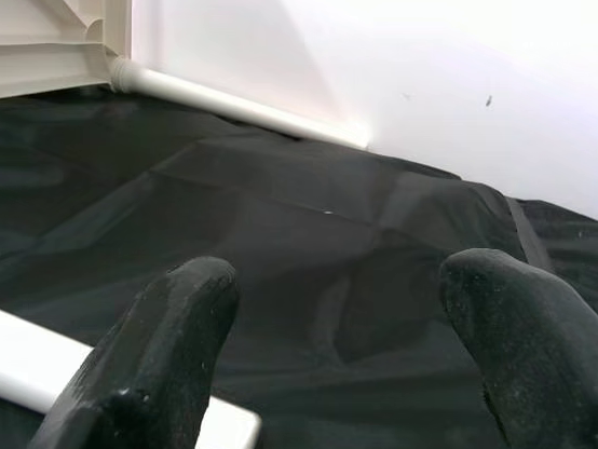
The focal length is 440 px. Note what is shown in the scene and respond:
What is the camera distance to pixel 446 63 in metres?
0.56

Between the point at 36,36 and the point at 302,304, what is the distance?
1.496ft

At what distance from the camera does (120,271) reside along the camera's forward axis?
0.23 metres

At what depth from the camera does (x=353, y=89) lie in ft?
1.98

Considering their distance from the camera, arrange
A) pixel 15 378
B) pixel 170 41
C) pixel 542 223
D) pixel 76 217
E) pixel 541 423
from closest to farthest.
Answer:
1. pixel 541 423
2. pixel 15 378
3. pixel 76 217
4. pixel 542 223
5. pixel 170 41

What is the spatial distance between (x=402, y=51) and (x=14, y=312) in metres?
0.53

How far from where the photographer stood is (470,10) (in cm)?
53.4

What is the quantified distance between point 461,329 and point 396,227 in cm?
26.7

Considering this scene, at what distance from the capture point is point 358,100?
606 mm

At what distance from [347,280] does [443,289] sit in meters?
0.16

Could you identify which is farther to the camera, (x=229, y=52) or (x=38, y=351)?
(x=229, y=52)

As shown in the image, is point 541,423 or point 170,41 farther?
point 170,41

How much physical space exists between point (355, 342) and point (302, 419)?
5.4 centimetres

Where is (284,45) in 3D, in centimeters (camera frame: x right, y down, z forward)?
(-2.1, -25.3, 61.7)

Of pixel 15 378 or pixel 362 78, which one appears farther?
pixel 362 78

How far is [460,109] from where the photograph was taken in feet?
1.86

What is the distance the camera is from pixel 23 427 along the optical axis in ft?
0.47

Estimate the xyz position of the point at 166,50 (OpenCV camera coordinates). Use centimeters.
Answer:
(-20.5, -26.9, 67.5)

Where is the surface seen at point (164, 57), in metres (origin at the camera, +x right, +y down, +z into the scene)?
(-0.209, -0.259, 0.679)

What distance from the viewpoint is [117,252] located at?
0.24 metres

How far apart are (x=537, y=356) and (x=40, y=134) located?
1.400 feet

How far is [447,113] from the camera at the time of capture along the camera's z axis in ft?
1.88

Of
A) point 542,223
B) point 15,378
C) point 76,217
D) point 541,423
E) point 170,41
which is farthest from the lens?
point 170,41
